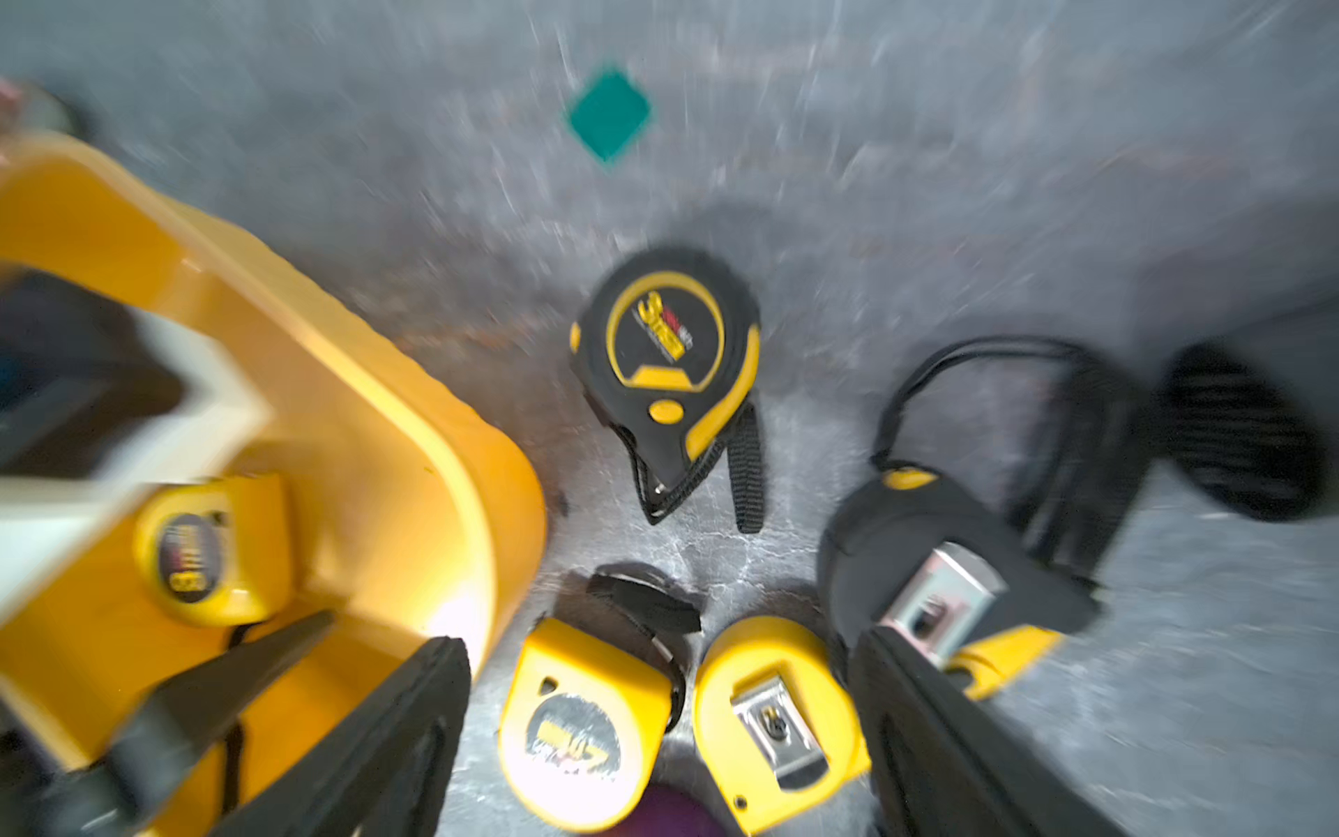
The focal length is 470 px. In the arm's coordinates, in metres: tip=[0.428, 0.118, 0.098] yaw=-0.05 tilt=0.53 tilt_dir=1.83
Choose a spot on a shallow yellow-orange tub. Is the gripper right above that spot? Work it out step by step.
Shallow yellow-orange tub: pixel (415, 503)
Going straight down, the gripper lands at: (701, 554)
Error right in the image ≈ -0.128 m
Error up in the image ≈ 0.014 m
Image right, in the arm's axes = (cos(yaw), sin(yaw)) = (cos(-0.05), sin(-0.05)) = (0.999, -0.050)
Image up, in the arm's axes = (-sin(yaw), cos(yaw)) = (0.050, 0.999)
Move = error right × image right + error up × image up = -0.128 × (0.999, -0.050) + 0.014 × (0.050, 0.999) = (-0.127, 0.020) m
Goal = tip + move = (0.428, 0.118) + (-0.127, 0.020) = (0.301, 0.138) m
Distance to move = √((-0.127)² + 0.020²) = 0.129 m
Lined up (within 0.02 m)? 0.129 ≥ 0.02, so no
